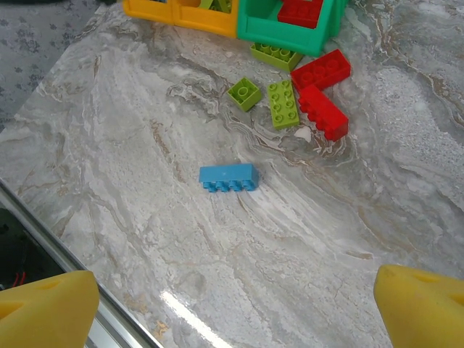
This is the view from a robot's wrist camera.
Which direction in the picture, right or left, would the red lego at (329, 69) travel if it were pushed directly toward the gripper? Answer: left
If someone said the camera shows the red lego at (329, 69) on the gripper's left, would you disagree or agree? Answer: disagree
